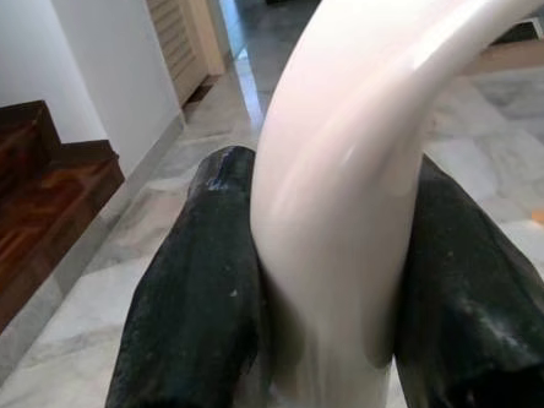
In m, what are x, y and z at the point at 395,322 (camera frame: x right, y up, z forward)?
(0.017, -0.016, 0.070)

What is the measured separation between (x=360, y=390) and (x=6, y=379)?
1.27m

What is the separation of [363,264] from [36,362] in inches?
50.18

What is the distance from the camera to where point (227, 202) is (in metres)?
0.07

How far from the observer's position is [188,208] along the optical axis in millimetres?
72

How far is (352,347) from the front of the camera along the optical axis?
0.07m

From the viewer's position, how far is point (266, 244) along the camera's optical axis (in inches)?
2.42

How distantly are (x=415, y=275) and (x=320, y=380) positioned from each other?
0.02 m

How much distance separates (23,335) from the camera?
117.6cm

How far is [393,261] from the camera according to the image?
6.3 centimetres

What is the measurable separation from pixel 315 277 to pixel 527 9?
1.75 inches

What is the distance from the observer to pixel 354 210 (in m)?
0.06

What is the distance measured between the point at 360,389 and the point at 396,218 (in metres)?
0.03

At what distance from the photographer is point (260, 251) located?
0.06 metres

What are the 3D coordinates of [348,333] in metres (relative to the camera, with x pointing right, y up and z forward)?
(0.010, -0.017, 0.066)

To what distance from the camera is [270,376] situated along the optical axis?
0.07m

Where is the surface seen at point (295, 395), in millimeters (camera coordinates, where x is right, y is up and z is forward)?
(3, -27, 73)
